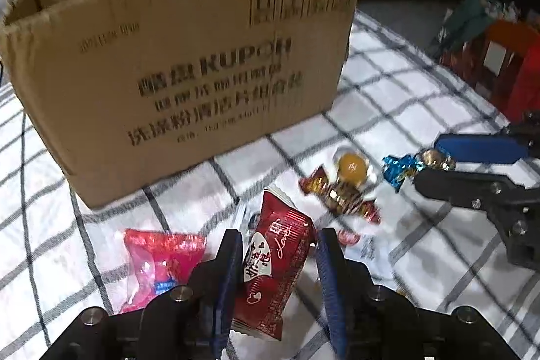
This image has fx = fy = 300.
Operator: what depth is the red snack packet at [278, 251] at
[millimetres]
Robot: It's roughly 110 millimetres from the lens.
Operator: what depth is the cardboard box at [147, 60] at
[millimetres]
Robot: It's roughly 145 millimetres from the lens.
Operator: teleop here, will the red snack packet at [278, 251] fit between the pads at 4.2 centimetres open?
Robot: Yes
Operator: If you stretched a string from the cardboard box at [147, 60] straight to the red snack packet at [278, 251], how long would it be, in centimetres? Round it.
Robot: My estimate is 12 centimetres.
